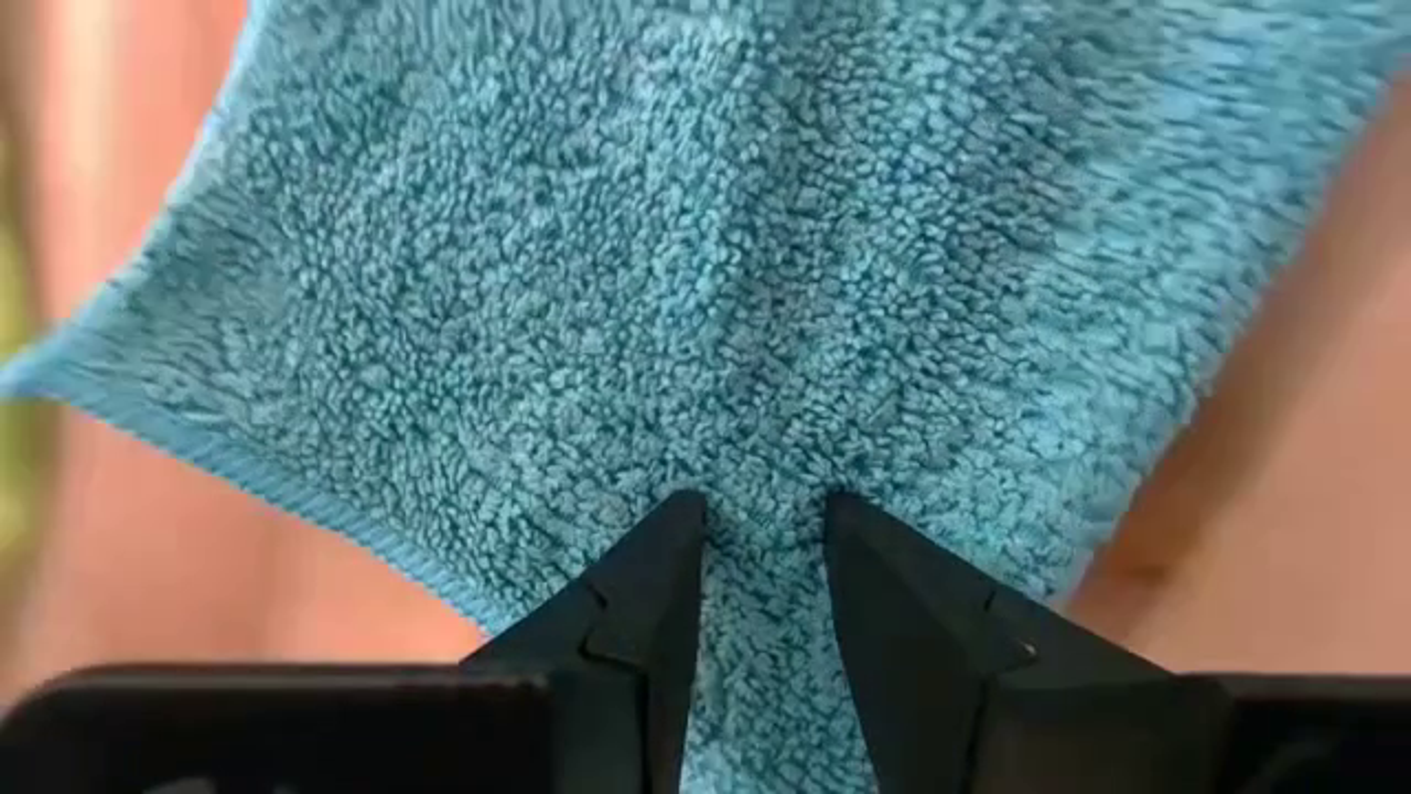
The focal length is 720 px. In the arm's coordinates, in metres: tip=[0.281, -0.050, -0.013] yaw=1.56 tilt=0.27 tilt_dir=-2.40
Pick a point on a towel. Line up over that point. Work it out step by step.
Towel: at (585, 256)
Spot straight below the gripper: (778, 523)
Error right in the image ≈ -0.031 m
Error up in the image ≈ 0.041 m
Image right, in the arm's axes = (cos(yaw), sin(yaw)) = (cos(1.56), sin(1.56)) = (0.011, 1.000)
Image up, in the arm's axes = (-sin(yaw), cos(yaw)) = (-1.000, 0.011)
Move = error right * image right + error up * image up = -0.031 * (0.011, 1.000) + 0.041 * (-1.000, 0.011) = (-0.041, -0.031) m
Goal = tip + move = (0.281, -0.050) + (-0.041, -0.031) = (0.240, -0.081) m
Length of the move = sqrt((-0.041)^2 + (-0.031)^2) = 0.051 m
Lined up to begin with (within 0.02 m)? 0.051 >= 0.02, so no
